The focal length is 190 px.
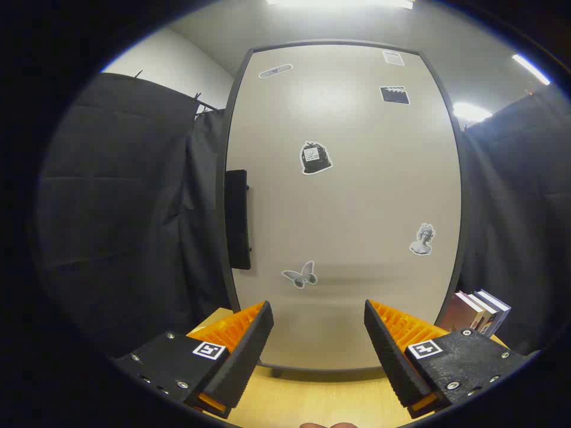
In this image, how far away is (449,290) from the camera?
20.6 cm

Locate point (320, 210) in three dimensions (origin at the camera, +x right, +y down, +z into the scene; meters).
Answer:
(0.046, -0.006, 0.256)

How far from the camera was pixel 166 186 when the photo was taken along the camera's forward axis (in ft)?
3.459

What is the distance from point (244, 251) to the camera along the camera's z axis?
26.3cm

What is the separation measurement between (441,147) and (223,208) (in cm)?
33.8

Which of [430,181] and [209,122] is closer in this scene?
[430,181]

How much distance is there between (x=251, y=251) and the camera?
0.918ft

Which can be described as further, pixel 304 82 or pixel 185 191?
pixel 185 191

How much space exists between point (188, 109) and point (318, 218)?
5.319ft

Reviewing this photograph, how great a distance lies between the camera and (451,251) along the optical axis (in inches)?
8.12

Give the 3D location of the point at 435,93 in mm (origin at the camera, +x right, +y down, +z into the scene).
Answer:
(238, -251, 193)

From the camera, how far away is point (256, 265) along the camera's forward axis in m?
0.280

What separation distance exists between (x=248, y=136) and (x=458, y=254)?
388mm

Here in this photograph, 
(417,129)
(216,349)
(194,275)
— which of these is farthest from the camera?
(194,275)

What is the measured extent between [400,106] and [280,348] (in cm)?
52.9

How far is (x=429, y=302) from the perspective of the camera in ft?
0.716

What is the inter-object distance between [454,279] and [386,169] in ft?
0.753

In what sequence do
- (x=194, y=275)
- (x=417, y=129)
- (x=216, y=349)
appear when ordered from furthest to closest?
1. (x=194, y=275)
2. (x=417, y=129)
3. (x=216, y=349)

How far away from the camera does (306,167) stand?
25.8cm

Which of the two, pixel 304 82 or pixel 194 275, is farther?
pixel 194 275

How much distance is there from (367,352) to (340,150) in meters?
0.408

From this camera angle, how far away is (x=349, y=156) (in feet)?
0.798

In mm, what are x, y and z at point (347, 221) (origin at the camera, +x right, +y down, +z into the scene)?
(82, 11, 248)
